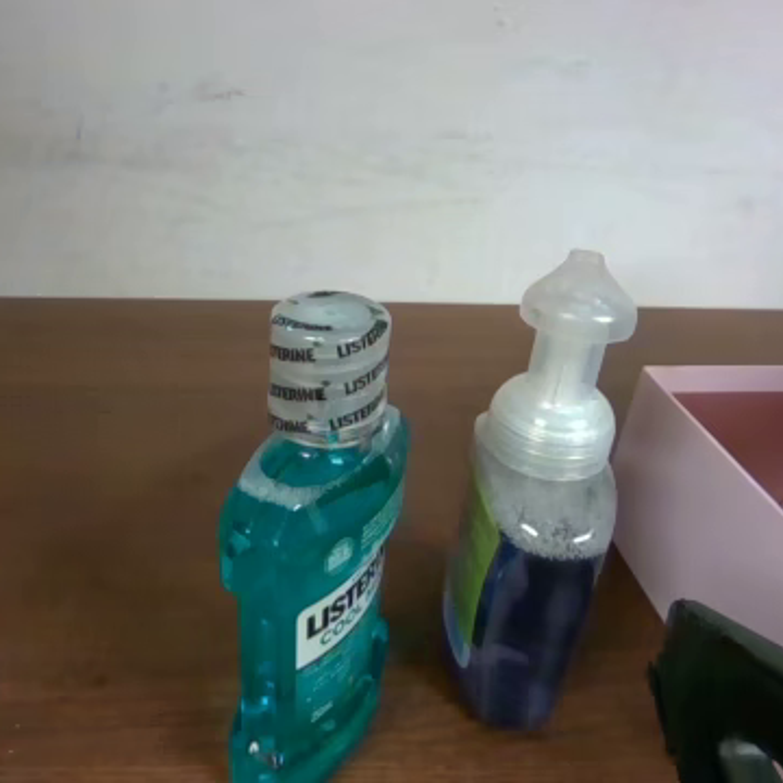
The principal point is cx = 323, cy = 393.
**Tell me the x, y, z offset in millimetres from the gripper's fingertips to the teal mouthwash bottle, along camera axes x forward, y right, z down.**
(86, -2, -4)

